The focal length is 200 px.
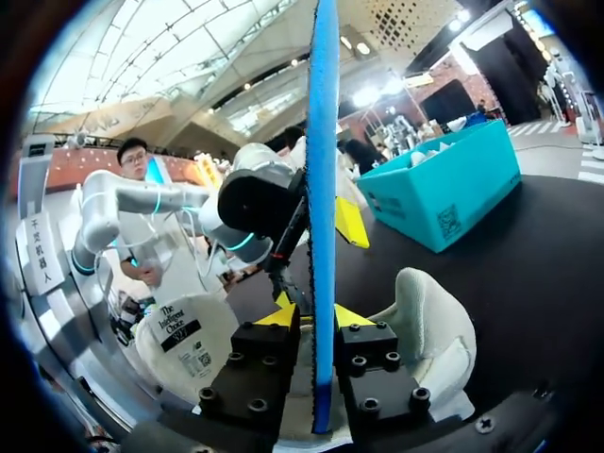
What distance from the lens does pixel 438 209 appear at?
0.254 m

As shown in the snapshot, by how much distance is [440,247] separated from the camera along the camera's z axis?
10.58 inches

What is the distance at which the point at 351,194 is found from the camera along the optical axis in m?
1.412

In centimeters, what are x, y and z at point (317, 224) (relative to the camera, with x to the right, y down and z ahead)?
(0.1, -0.2, 6.1)

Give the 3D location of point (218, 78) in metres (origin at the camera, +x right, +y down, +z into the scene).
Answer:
(-2.611, -4.137, 3.686)

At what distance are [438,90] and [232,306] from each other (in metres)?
7.132

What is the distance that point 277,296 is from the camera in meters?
0.196

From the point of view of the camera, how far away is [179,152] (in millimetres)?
4765

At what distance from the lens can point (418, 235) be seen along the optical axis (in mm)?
322

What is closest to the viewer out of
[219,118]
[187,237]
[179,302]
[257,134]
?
[179,302]

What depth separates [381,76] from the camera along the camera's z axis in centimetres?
485.7

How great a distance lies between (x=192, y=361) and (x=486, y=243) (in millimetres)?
364

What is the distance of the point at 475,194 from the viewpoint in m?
0.249

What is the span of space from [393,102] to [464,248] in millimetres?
6827

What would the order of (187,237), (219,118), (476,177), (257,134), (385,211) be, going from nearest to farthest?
(476,177) → (385,211) → (187,237) → (219,118) → (257,134)

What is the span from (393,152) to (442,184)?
4.944m

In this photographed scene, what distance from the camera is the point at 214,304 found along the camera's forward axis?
0.402 ft

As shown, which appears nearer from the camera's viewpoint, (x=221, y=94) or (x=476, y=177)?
(x=476, y=177)

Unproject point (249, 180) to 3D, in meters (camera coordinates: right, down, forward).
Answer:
(-0.069, -0.054, 0.197)

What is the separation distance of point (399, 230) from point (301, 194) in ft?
0.964

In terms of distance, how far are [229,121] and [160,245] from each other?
6.476 m

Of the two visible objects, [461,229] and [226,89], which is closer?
[461,229]

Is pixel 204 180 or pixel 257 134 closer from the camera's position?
pixel 204 180
